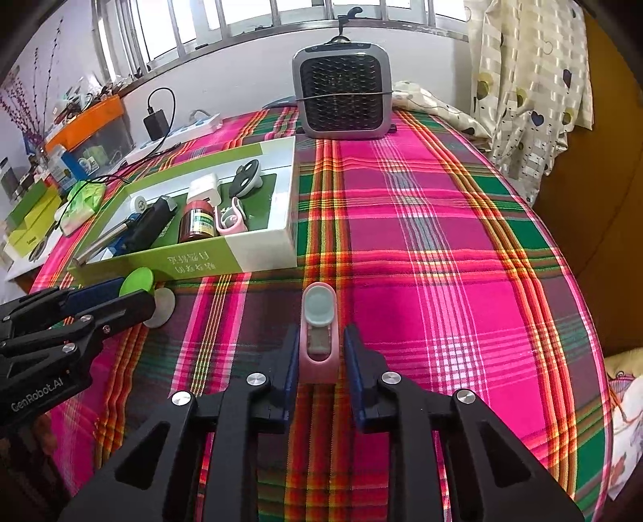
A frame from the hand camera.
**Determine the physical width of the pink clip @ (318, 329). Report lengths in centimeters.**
1.7 cm

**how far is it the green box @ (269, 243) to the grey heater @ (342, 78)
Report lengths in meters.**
0.222 m

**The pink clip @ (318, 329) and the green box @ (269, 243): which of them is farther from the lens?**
the green box

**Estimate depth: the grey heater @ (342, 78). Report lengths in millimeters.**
218 mm

